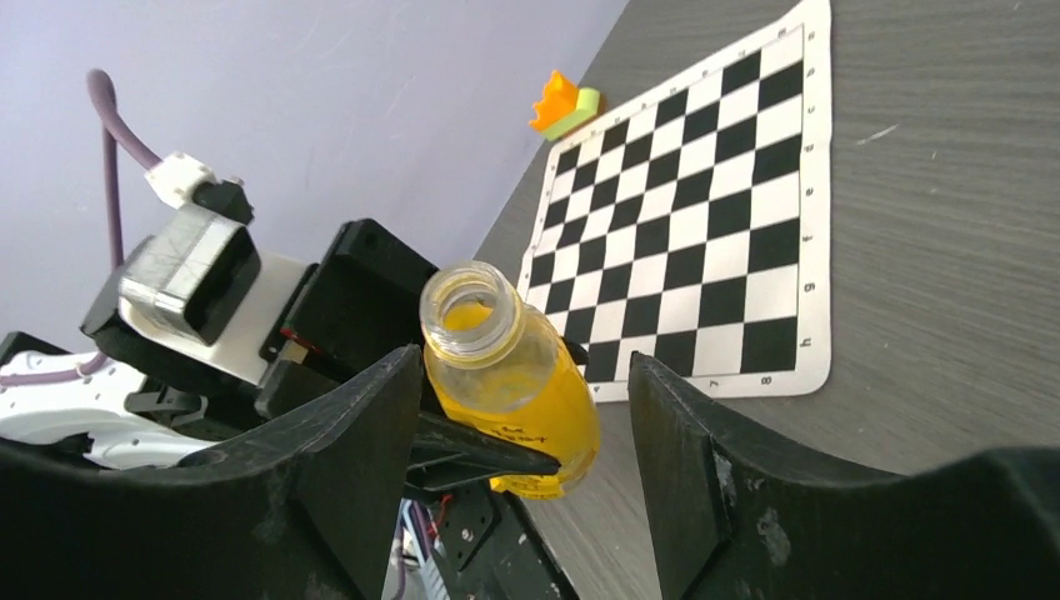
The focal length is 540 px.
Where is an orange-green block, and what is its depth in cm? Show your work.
Pixel: (561, 104)
Endpoints: (550, 140), (576, 87)
Size in the image = √((576 − 550)² + (140 − 87)²) = 59 px
True size ≈ 6.9 cm
Depth = focal length × true size ÷ size in the image = 540 × 6.9 ÷ 59 = 63.2 cm
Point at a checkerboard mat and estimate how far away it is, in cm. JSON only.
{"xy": [701, 214], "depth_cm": 43.5}
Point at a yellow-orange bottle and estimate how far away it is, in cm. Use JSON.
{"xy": [506, 375], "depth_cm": 17.6}
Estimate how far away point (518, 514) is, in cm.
46.2
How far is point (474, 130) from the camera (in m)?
0.749
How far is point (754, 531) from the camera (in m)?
0.064
